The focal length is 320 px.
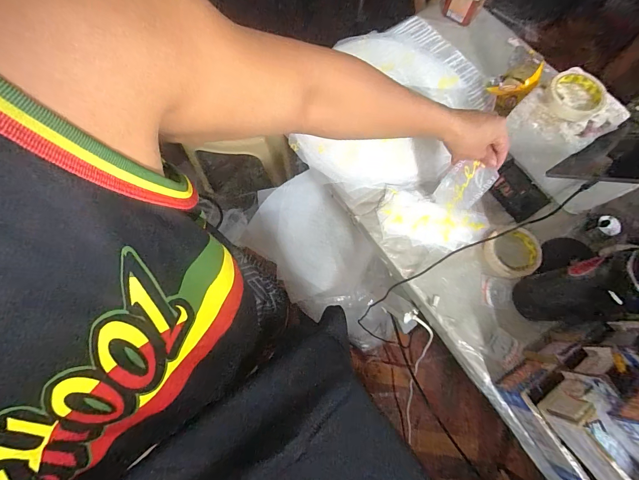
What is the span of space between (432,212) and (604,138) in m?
0.33

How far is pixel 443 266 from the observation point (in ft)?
1.90

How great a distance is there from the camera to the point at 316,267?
928mm

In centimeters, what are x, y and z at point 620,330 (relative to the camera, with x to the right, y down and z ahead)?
(43.5, 13.1, 45.5)

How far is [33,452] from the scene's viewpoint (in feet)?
0.64

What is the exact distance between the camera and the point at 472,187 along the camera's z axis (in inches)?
20.87

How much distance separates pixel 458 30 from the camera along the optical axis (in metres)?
0.78

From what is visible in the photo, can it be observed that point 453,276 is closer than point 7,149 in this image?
No

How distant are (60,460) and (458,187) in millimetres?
584

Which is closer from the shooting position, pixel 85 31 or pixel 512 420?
pixel 85 31

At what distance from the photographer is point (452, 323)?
0.56 metres

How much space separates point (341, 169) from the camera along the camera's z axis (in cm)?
64.4

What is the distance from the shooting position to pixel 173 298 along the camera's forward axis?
0.686 ft

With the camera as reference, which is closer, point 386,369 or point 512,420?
point 512,420

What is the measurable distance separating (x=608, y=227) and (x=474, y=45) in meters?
0.51

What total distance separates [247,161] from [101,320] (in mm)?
1489

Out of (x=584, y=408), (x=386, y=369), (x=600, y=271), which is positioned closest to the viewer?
(x=584, y=408)

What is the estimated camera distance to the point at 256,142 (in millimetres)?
1021

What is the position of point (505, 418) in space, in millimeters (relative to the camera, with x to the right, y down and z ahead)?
(313, 299, 529)

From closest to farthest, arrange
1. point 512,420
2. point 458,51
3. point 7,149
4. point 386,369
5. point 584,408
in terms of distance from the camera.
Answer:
point 7,149
point 584,408
point 512,420
point 458,51
point 386,369

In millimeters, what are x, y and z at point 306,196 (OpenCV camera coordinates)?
(-39, -129, 938)

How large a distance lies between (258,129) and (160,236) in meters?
0.13

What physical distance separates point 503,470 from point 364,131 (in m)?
1.33
